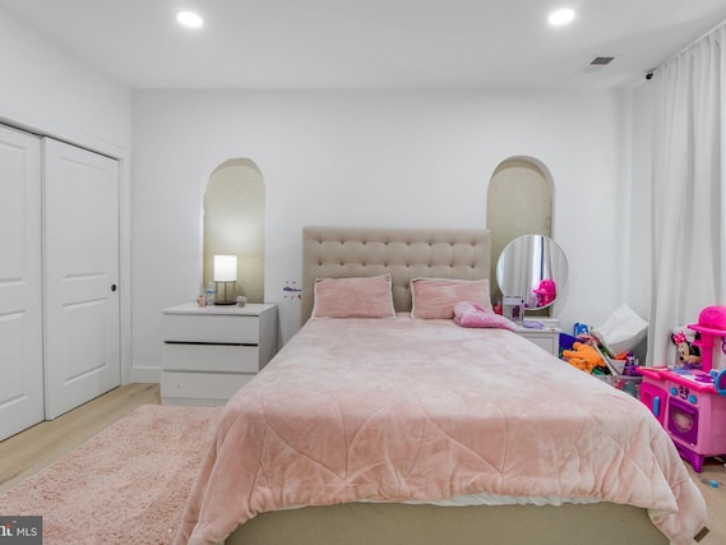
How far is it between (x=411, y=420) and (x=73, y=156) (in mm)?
3067

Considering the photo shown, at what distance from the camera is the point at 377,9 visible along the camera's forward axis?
2.40 meters

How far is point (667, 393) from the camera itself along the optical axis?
8.38ft

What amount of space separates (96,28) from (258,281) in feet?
6.80

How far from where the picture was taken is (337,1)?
7.65 feet

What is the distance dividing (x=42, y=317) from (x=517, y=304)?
344 cm

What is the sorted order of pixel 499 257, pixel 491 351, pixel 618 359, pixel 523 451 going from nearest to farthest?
pixel 523 451
pixel 491 351
pixel 618 359
pixel 499 257

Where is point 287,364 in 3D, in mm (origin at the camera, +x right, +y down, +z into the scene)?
(-326, 399, 1833)

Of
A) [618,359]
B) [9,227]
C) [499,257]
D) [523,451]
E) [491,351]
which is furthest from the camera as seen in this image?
[499,257]

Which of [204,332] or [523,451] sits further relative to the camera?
[204,332]

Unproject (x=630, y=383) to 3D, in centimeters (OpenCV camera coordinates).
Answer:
(189, 78, 299)

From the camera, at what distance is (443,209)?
3.59m

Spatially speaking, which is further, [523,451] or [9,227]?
[9,227]

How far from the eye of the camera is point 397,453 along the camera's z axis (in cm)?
137

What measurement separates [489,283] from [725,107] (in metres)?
1.85

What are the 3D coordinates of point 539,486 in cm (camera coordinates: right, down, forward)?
(57, 69, 136)

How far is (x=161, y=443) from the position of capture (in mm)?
2500

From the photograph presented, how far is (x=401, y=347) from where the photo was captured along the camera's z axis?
2.20 m

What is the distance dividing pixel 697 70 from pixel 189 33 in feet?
10.8

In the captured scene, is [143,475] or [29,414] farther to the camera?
[29,414]

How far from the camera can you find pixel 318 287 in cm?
331

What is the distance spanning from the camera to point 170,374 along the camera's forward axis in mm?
3181

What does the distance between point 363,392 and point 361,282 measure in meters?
1.81
